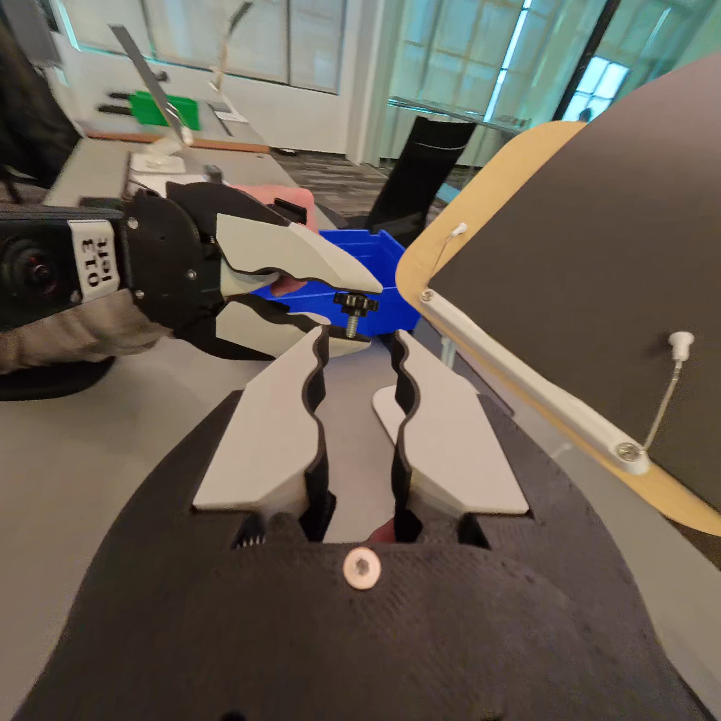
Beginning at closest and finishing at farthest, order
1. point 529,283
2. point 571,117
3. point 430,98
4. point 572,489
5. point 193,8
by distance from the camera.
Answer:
point 572,489 < point 529,283 < point 193,8 < point 571,117 < point 430,98

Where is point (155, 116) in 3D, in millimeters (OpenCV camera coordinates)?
(-983, -1172, 1451)

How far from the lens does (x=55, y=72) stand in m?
3.04

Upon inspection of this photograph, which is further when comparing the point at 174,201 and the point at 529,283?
the point at 529,283

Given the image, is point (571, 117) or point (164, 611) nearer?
point (164, 611)

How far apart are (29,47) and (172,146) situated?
1743mm

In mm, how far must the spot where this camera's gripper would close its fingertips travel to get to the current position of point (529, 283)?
195

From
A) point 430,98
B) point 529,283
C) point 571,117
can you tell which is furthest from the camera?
point 430,98

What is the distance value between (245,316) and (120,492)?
25.0 centimetres

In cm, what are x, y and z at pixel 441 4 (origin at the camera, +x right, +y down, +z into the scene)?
(110.0, -485.9, 413.1)

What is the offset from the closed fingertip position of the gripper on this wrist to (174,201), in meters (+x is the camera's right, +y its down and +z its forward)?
(-0.099, -0.070, 0.008)

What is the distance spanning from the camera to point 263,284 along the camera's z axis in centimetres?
19.8

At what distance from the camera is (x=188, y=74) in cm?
350.8

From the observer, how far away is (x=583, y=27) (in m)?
4.54

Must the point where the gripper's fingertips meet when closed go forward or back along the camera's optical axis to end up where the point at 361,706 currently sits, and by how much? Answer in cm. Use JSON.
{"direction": "back", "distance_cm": 11.5}

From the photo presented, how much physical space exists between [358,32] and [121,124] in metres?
4.23

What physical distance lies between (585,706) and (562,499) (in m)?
0.03

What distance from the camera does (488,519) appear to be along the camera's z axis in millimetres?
61

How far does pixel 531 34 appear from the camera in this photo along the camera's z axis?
15.413ft

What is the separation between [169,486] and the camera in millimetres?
66

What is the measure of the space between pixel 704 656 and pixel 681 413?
10.21 inches

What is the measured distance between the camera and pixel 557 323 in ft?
0.81

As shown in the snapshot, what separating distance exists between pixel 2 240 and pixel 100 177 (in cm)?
126.1

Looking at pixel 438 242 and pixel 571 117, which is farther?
pixel 571 117

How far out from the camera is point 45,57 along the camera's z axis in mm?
1852

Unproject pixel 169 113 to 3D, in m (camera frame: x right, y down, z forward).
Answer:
(-0.645, -0.834, 1.022)

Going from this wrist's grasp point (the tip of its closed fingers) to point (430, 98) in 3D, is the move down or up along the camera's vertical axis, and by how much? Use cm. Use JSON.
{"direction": "up", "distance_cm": 416.7}
